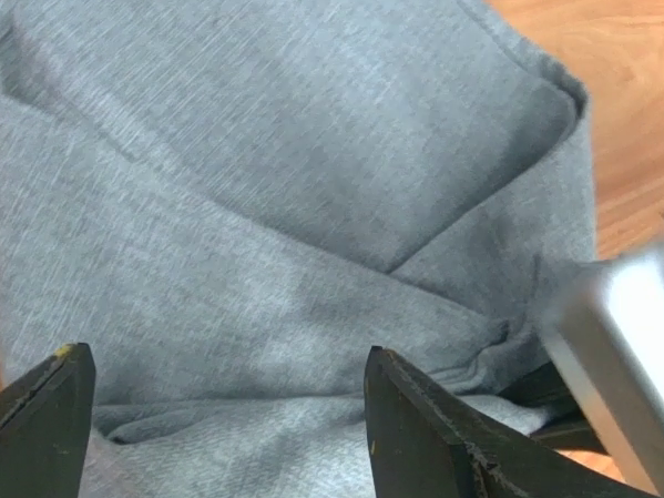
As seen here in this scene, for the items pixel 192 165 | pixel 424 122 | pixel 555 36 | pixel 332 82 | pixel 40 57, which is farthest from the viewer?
pixel 555 36

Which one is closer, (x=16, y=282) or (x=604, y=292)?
(x=604, y=292)

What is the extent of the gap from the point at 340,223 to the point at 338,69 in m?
0.060

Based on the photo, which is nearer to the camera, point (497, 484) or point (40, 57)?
point (497, 484)

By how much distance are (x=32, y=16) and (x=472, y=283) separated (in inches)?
7.16

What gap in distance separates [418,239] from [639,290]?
17.2 cm

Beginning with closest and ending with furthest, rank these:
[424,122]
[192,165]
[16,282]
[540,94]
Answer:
[16,282] → [192,165] → [424,122] → [540,94]

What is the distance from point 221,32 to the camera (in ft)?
0.829

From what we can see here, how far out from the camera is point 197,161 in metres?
0.237

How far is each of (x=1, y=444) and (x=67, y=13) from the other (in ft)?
0.568

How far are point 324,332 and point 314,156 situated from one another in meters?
0.065

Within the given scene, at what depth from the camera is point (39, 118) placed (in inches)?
7.92

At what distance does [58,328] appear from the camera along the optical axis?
0.198m

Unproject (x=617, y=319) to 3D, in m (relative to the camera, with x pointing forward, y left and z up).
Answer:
(0.109, -0.040, -0.010)

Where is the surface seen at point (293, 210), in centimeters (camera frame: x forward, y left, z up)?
(25.4, 1.4, 1.3)

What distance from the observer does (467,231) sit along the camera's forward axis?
11.16 inches

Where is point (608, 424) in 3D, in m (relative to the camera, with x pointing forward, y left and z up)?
(0.125, -0.045, -0.029)

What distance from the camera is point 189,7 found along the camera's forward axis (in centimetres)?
24.8

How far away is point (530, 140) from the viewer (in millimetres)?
319

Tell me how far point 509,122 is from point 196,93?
142 mm

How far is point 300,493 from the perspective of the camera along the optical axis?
0.699 feet

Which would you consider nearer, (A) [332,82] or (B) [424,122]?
(A) [332,82]

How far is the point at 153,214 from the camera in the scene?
217 millimetres
